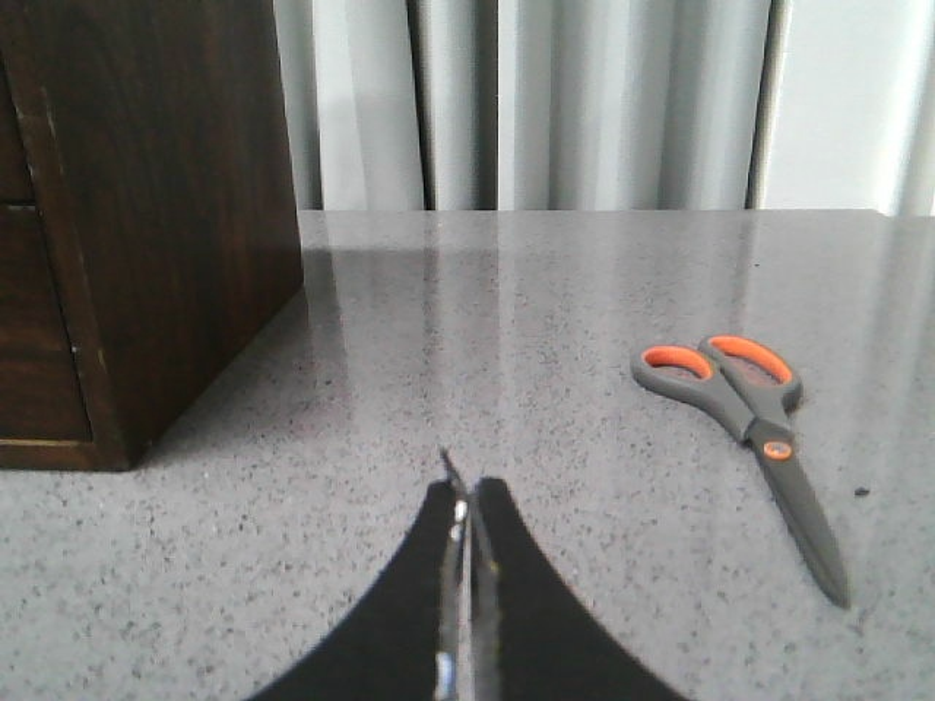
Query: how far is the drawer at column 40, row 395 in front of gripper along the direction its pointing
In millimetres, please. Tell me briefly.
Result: 170 mm more.
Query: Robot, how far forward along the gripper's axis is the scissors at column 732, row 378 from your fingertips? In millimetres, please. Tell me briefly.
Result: I'd say 226 mm.
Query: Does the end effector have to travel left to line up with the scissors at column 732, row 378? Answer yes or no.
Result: No
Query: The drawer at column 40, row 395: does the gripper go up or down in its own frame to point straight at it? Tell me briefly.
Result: It's down in the gripper's frame.
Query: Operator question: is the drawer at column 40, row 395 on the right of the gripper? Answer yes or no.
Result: No
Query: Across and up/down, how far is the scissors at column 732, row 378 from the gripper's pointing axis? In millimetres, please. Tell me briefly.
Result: Move 132 mm right and 75 mm down.
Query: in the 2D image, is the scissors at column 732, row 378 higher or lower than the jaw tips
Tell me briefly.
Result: In the 2D image, the scissors at column 732, row 378 appears higher than the jaw tips.
